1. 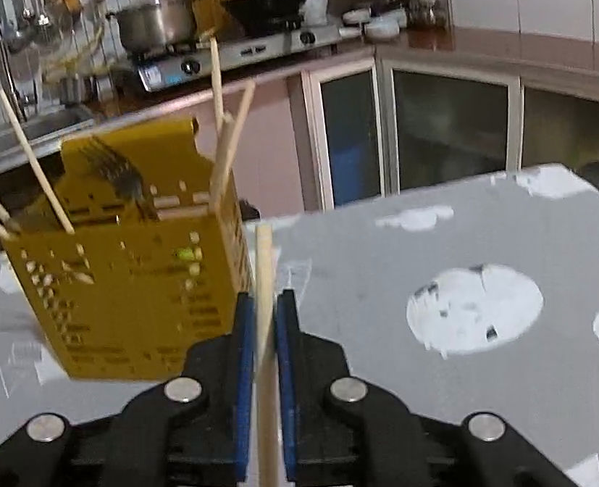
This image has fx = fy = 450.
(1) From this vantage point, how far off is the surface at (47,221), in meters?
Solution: About 0.292 m.
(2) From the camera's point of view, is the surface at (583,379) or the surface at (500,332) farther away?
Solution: The surface at (500,332).
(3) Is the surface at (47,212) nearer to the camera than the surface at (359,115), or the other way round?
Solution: The surface at (47,212).
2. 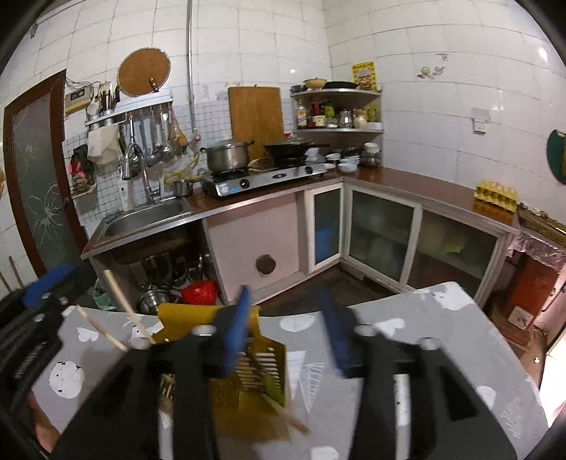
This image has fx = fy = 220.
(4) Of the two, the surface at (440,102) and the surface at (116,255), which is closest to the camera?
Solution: The surface at (116,255).
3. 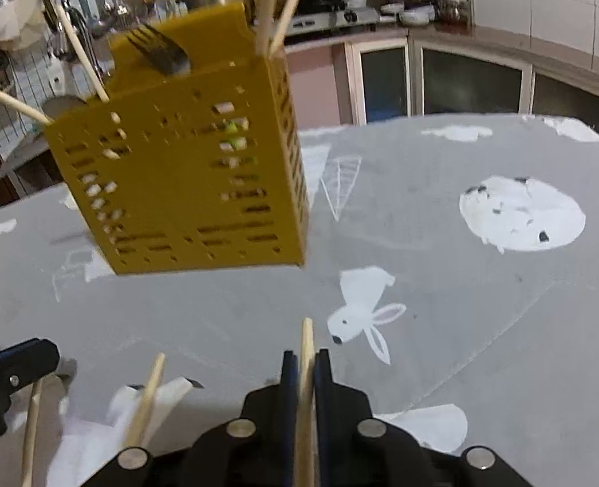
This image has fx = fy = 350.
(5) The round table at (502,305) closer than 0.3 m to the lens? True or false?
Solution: True.
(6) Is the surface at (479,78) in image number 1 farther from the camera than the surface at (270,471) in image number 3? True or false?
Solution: True.
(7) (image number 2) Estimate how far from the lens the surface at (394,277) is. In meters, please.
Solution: About 1.252 m.
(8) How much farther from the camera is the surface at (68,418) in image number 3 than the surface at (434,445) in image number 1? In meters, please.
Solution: 0.083 m.
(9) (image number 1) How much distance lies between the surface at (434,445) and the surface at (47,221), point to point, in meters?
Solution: About 0.307 m.
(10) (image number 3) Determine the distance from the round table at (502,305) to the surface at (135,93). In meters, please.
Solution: About 0.231 m.
